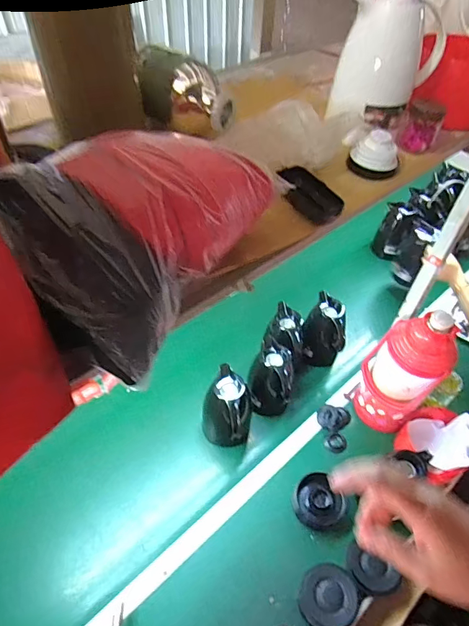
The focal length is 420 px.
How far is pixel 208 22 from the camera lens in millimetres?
1032

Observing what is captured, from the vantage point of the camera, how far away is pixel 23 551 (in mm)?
891

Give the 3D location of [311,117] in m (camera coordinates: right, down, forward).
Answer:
(0.114, -0.285, 0.633)

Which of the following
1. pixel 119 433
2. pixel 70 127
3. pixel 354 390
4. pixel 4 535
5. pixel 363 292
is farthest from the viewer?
pixel 363 292

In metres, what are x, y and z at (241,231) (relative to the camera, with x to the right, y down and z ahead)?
(0.007, -0.086, 0.457)

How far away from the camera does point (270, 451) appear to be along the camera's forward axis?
1121mm

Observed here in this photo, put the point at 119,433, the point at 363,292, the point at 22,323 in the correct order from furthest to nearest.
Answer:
1. the point at 363,292
2. the point at 119,433
3. the point at 22,323

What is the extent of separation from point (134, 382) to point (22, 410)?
8.1cm

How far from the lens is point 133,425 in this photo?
1.09 metres

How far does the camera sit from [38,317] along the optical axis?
0.31 m

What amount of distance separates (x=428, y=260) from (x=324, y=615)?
788 millimetres

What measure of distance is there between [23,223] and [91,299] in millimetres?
79

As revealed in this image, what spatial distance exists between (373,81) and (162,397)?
853 mm

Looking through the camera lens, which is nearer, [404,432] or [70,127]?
[70,127]

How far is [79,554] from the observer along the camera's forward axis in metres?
0.92

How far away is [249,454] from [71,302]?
89.0 cm

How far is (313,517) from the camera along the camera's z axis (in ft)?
3.18

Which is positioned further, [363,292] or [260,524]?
[363,292]

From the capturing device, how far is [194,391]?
118.9cm

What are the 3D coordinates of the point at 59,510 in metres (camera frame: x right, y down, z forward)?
(-0.403, 0.455, 0.951)

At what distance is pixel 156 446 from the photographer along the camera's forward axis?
107.3cm

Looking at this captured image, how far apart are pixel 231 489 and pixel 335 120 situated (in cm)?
86.4

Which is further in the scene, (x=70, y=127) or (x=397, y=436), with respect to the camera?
(x=397, y=436)
